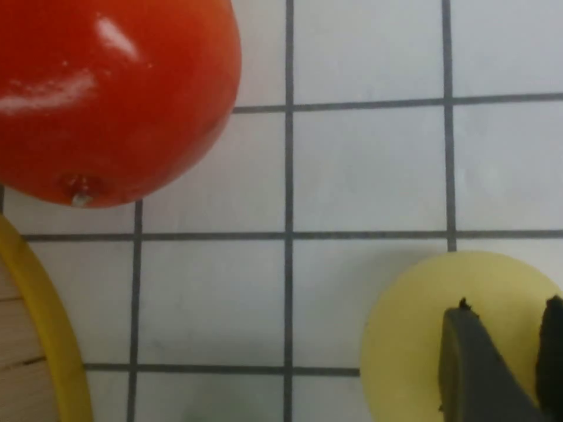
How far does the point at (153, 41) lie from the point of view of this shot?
11.0cm
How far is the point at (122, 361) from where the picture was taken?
16.8cm
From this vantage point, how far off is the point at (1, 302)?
14.8cm
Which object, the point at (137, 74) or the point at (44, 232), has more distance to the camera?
The point at (44, 232)
